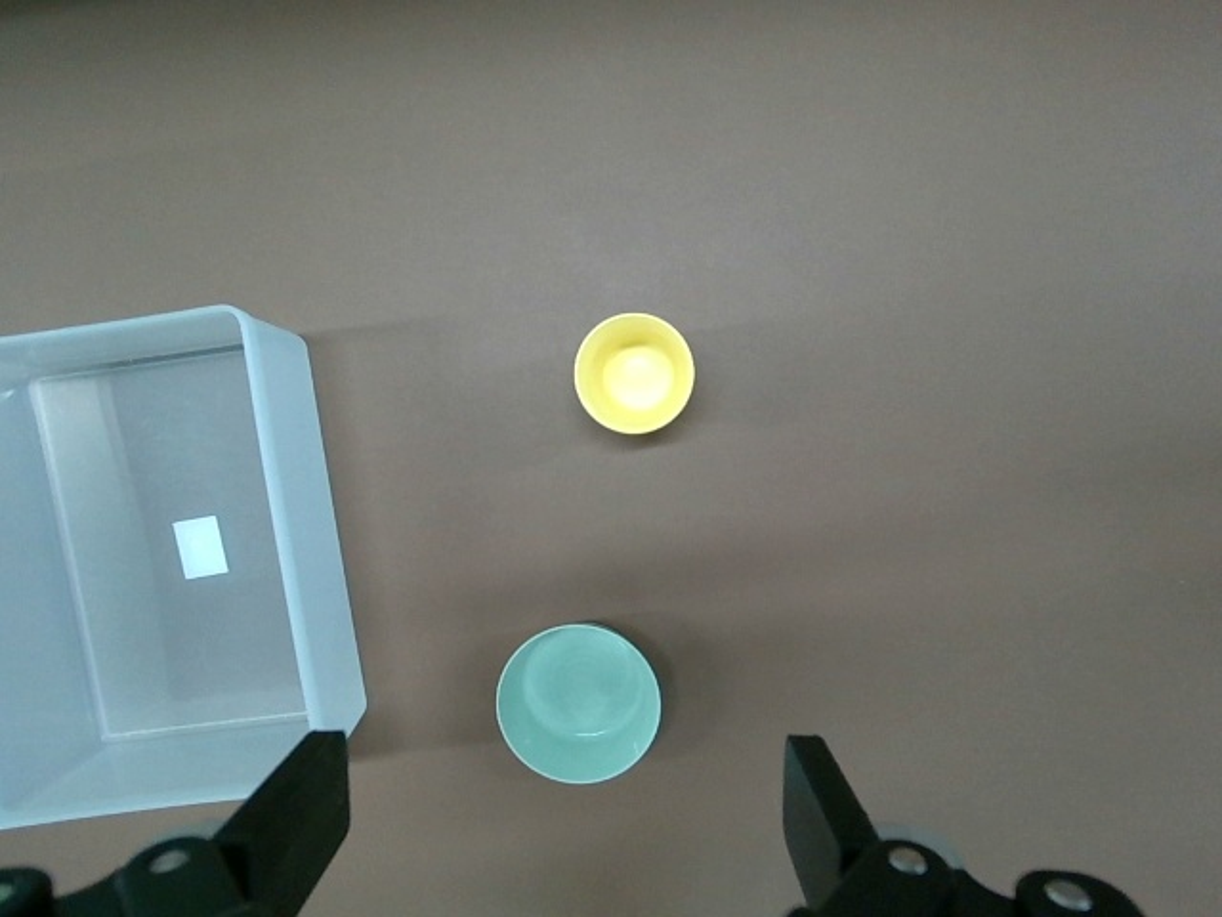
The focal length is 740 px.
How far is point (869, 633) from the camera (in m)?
0.565
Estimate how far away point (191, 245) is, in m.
0.558
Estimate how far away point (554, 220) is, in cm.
54.6
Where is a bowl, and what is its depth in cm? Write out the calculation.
Position in the image: (579, 698)
Endpoints: (497, 703), (659, 703)
Size in pixels = 659 − 497 = 162 px
True size ≈ 12.2 cm
Depth = focal length × true size / size in pixels = 740 × 12.2 / 162 = 55.7 cm
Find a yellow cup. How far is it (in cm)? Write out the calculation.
Position in the image: (634, 371)
Endpoints: (634, 314), (634, 432)
Size in pixels = 432 − 314 = 118 px
True size ≈ 8.2 cm
Depth = focal length × true size / size in pixels = 740 × 8.2 / 118 = 51.4 cm
